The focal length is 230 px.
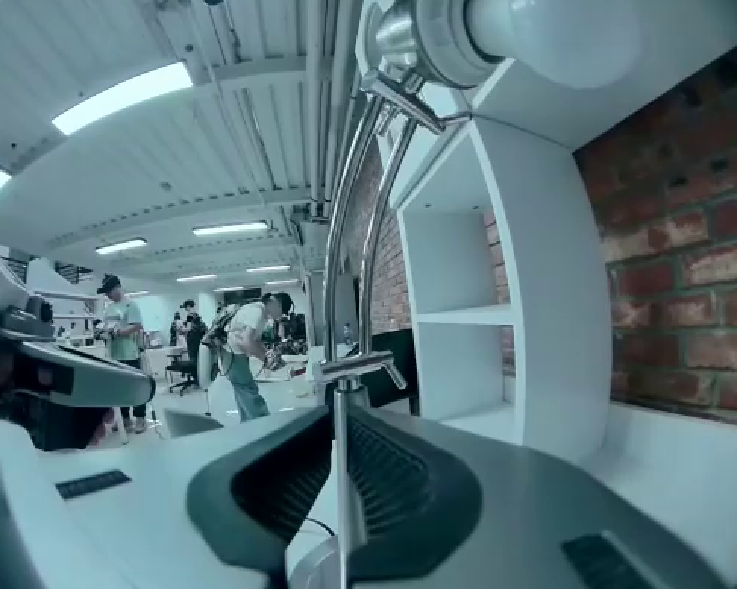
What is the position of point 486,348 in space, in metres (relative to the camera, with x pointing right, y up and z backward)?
(0.272, -0.122, -0.500)

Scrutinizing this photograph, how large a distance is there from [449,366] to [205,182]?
3209 millimetres

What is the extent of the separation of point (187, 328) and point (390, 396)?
3.776 m

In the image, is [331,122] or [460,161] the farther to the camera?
[331,122]

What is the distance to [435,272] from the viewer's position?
490mm

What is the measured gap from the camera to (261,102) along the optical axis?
146.9 cm

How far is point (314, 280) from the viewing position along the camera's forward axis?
2.376 metres

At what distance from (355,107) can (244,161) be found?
148.1 cm

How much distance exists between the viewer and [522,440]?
0.212 m

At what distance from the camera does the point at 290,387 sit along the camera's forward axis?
2750 mm

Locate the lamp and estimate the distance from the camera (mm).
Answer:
[340,369], 133 mm

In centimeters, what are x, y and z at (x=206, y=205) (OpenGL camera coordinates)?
(-218.9, 125.0, -258.2)

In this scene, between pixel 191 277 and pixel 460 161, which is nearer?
pixel 460 161

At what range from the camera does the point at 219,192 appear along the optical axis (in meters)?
2.519

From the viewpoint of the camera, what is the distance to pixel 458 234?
0.512 meters

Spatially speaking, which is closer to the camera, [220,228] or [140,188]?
[140,188]

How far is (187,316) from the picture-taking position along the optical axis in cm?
294.8

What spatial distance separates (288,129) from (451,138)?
88.98 inches
